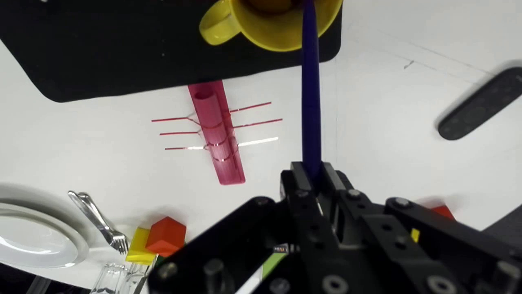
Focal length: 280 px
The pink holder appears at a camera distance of 37.0 centimeters.
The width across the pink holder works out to 4.4 centimeters.
